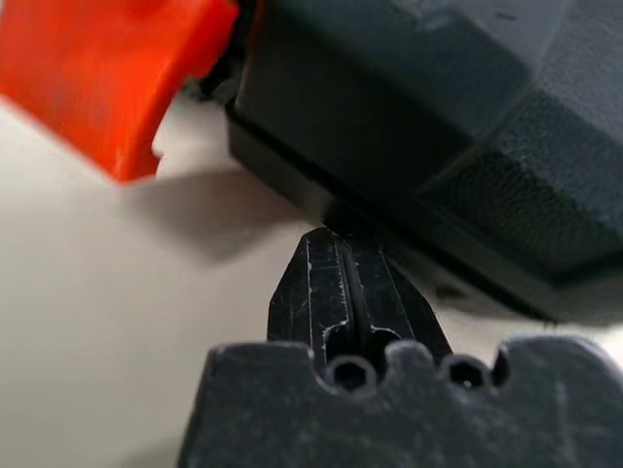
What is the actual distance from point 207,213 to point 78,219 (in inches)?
1.28

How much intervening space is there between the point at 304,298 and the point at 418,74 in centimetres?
3.9

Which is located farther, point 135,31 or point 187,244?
point 187,244

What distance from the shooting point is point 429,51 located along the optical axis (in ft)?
0.185

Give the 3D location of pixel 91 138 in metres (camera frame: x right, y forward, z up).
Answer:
(-0.035, 0.062, 0.015)

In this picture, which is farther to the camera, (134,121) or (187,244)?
(187,244)

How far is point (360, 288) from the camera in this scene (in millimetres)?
67

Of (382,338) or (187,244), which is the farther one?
(187,244)

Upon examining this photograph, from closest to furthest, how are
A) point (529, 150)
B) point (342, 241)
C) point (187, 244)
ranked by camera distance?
1. point (529, 150)
2. point (342, 241)
3. point (187, 244)

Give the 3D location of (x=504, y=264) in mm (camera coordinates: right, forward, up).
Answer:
(35, 69, -6)

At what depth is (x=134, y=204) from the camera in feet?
0.334

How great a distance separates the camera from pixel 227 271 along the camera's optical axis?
0.102m

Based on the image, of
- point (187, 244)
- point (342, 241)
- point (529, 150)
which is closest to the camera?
point (529, 150)

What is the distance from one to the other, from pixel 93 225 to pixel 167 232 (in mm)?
19

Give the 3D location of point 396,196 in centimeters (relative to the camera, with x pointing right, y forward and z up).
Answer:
(1.6, 6.9, 0.7)

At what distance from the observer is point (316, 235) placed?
3.20 inches

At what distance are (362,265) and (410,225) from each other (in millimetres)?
12

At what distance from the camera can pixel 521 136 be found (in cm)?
5.6

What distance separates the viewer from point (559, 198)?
0.187ft

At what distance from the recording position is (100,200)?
0.329 feet

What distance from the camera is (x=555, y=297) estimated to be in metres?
0.070

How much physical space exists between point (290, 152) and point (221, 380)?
0.045 m

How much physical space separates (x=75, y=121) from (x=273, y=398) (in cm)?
5.3
